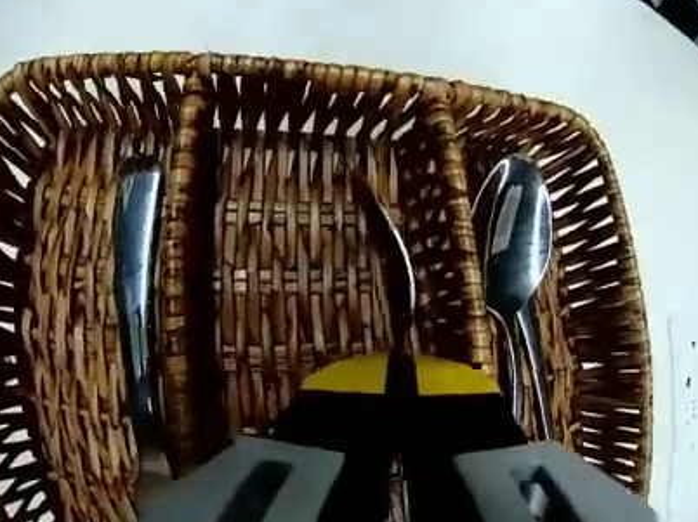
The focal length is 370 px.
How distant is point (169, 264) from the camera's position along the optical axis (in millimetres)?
86

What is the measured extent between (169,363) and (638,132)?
35.8cm

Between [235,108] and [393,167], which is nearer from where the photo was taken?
[235,108]

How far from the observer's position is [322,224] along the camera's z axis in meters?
0.142

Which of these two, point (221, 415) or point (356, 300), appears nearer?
point (221, 415)

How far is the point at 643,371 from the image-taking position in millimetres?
114

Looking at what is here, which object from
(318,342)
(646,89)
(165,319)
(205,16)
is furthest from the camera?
(646,89)

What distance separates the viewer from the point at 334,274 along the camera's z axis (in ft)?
0.456

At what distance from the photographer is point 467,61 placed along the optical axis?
0.191 m

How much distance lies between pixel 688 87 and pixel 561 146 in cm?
46.6

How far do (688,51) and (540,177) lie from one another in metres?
0.685

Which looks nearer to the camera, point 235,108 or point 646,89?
point 235,108

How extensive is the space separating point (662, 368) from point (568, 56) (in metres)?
0.263

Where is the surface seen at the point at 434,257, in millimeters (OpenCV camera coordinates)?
(30, -1, 129)

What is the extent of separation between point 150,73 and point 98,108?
0.039 meters

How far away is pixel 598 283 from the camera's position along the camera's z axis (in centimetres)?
13.9

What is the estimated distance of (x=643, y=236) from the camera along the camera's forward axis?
206 millimetres

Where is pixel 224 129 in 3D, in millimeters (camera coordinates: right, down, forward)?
(-51, -50, 133)

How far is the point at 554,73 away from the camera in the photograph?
0.213 metres

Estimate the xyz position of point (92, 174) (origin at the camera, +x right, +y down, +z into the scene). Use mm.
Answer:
(-108, -29, 123)

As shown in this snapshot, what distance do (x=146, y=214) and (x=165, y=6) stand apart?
0.125 metres

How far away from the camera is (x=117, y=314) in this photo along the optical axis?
116 millimetres

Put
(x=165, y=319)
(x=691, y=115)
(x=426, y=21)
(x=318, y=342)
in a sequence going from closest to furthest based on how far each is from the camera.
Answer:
1. (x=165, y=319)
2. (x=318, y=342)
3. (x=426, y=21)
4. (x=691, y=115)
